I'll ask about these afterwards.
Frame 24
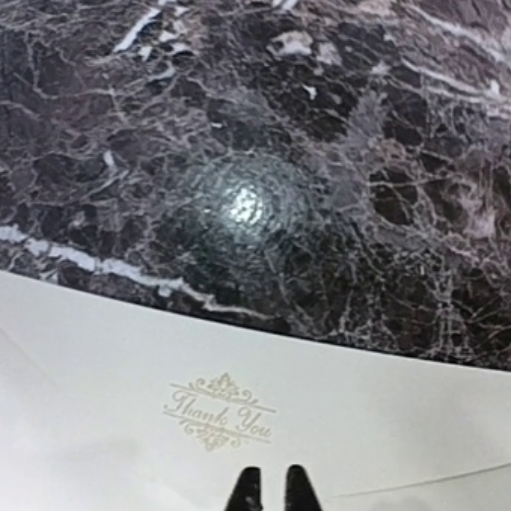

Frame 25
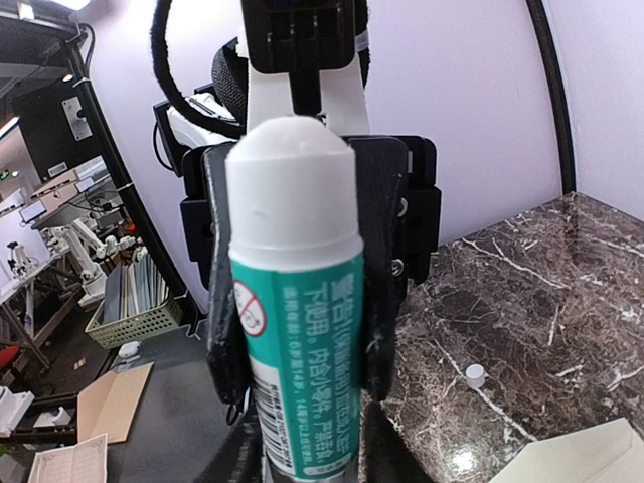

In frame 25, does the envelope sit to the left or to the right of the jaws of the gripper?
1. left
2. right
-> 2.
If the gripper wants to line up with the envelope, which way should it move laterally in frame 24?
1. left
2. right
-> 1.
